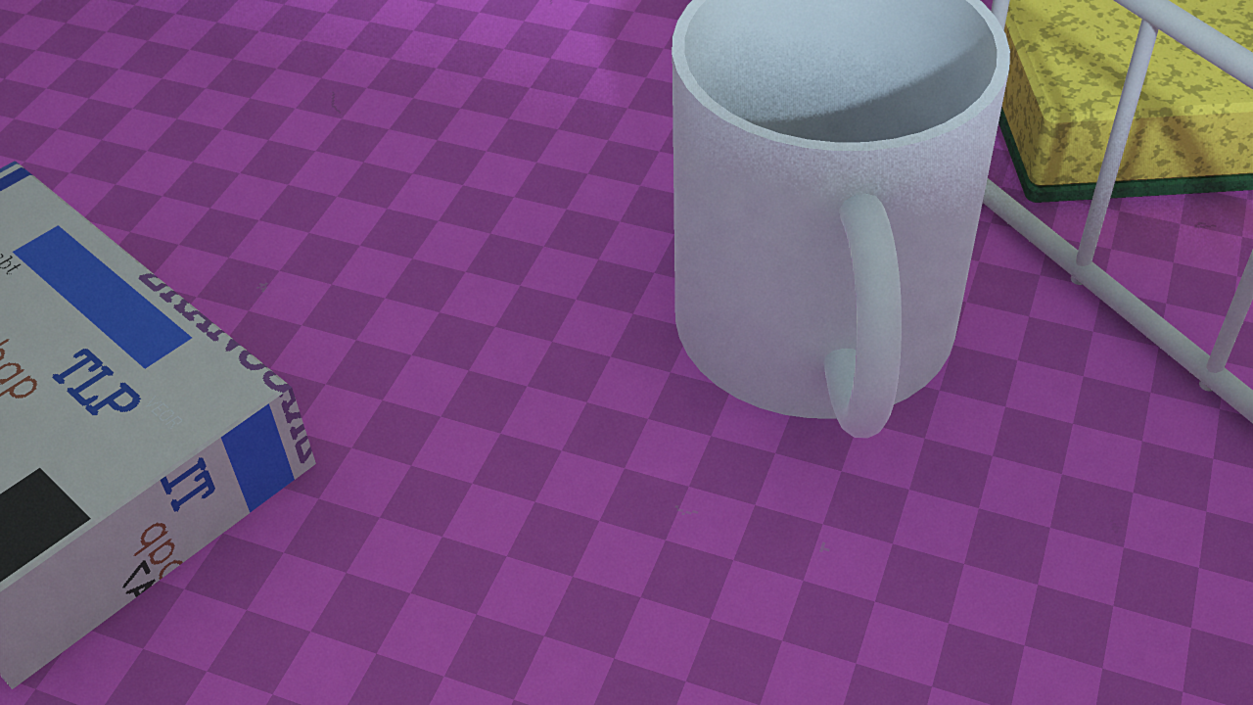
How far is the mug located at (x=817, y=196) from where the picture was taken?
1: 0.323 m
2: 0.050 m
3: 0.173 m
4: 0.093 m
1

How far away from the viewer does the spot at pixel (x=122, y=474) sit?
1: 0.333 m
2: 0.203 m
1

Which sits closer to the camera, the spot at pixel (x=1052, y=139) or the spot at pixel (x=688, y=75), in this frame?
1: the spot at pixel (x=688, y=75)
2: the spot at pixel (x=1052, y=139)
1

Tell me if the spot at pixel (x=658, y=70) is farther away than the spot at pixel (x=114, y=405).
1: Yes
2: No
1

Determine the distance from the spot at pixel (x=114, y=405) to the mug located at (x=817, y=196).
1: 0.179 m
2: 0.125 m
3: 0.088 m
1

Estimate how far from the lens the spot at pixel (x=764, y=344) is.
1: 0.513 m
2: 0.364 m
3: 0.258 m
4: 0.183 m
2

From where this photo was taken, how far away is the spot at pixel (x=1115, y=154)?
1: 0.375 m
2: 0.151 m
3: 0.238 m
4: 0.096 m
1

